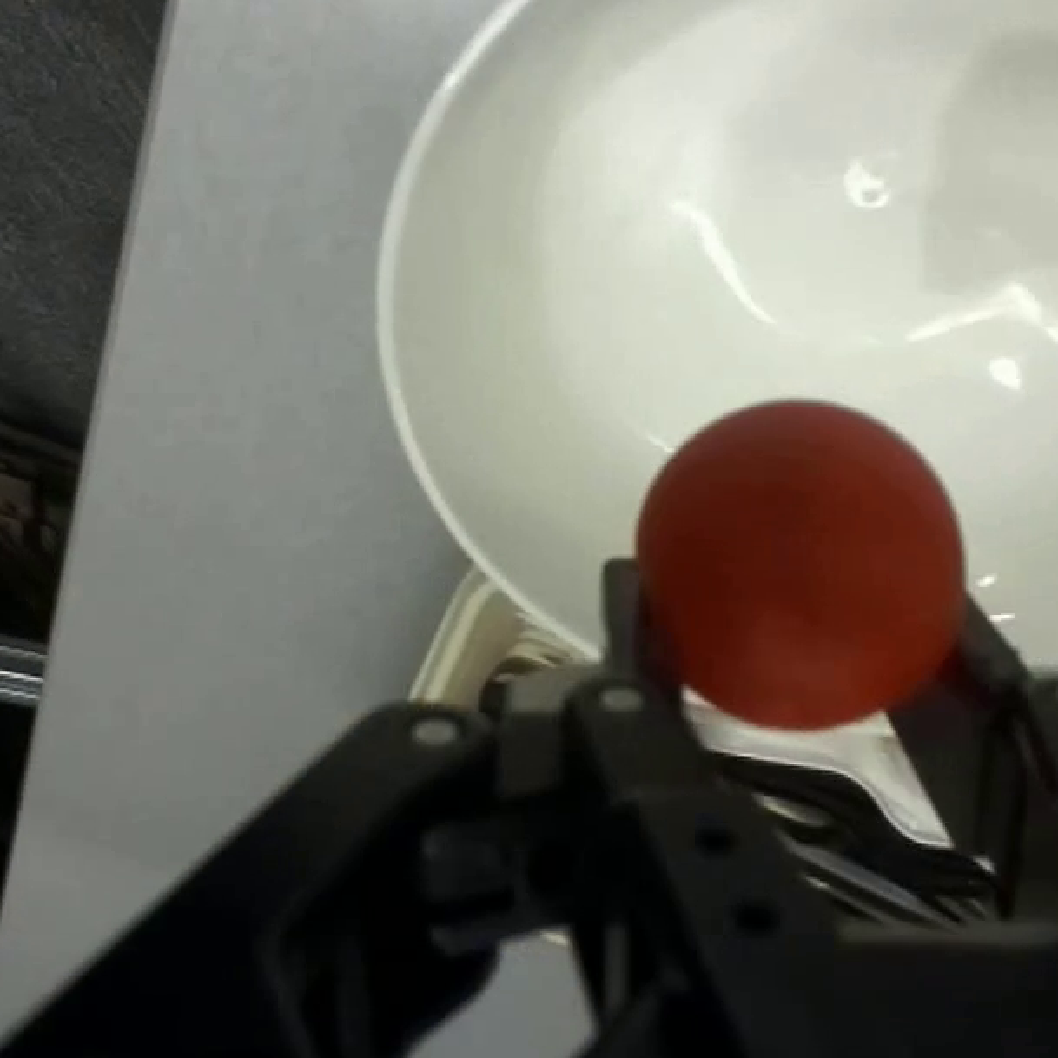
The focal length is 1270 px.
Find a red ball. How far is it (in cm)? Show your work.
Location: (794, 525)
Opposite edges: (762, 405), (841, 723)
Apparent span = √((841 - 762)² + (723 - 405)²) = 328 px
Real span ≈ 3.9 cm
Distance = focal length · real span / apparent span = 1270 · 3.9 / 328 = 15.1 cm
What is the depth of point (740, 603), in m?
0.146
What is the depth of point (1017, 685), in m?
0.131
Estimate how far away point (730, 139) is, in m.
0.253
